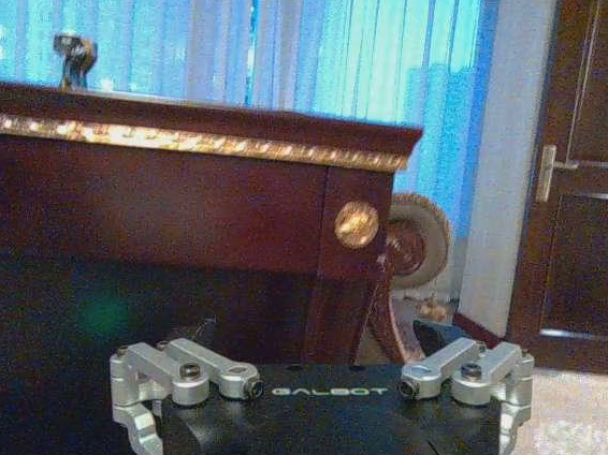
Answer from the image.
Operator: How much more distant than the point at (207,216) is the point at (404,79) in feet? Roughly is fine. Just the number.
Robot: 8
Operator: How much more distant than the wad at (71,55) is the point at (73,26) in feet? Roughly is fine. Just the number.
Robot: 6
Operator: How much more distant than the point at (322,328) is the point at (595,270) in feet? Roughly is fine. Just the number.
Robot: 5
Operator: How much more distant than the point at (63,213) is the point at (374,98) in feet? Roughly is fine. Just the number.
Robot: 8
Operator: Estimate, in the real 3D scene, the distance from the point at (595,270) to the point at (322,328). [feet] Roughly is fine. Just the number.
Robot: 6
